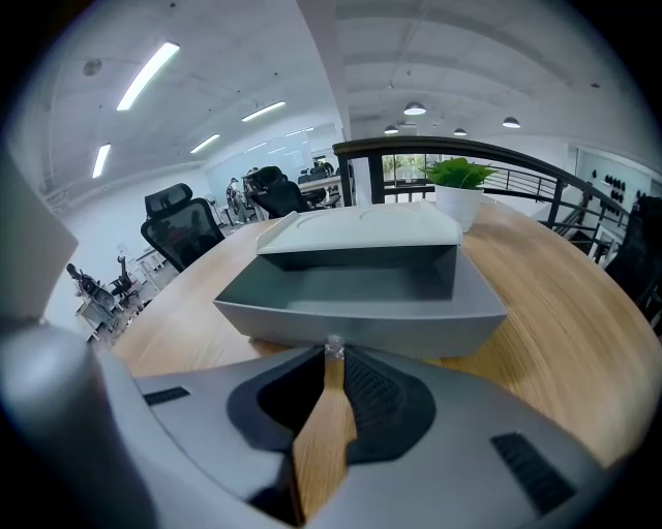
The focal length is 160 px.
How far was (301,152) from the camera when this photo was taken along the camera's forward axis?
3.85m

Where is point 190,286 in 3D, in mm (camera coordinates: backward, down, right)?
(-306, 44, -348)

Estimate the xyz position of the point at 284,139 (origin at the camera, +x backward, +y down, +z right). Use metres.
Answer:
(-3.633, -3.695, -1.361)

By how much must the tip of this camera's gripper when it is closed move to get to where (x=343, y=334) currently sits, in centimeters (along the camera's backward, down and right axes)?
(-1.3, -0.1, 1.6)

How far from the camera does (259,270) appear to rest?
194 millimetres

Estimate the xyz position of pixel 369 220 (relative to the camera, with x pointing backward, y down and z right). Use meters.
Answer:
(-0.214, -0.069, 0.053)

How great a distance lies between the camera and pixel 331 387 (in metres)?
0.12

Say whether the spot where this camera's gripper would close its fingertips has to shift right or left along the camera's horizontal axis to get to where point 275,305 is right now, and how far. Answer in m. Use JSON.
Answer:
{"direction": "left", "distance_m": 0.065}

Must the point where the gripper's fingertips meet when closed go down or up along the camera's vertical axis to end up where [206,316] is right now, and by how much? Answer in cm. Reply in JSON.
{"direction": "down", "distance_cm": 2.6}

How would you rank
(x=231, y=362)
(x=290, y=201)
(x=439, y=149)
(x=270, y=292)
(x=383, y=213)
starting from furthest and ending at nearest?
(x=290, y=201) > (x=439, y=149) > (x=383, y=213) > (x=270, y=292) > (x=231, y=362)

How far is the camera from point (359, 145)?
1.853ft

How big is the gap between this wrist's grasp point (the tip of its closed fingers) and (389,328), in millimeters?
50

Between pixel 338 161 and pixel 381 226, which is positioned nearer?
pixel 381 226

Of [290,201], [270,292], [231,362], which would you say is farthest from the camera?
[290,201]

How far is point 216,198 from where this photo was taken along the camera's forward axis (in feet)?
14.90

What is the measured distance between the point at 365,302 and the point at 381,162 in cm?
70.0

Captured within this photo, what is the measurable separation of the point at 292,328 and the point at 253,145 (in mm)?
5636

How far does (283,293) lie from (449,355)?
0.21m

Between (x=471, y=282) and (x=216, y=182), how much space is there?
651.9 cm

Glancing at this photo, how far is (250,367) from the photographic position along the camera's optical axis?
67 mm

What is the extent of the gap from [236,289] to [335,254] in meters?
0.14

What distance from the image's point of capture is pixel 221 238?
3.467 feet

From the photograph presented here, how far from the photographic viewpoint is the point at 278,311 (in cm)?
12.1

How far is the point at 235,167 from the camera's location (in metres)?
4.00

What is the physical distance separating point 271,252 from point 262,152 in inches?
211.73

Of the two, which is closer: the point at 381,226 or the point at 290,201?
the point at 381,226

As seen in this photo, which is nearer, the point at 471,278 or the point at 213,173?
the point at 471,278
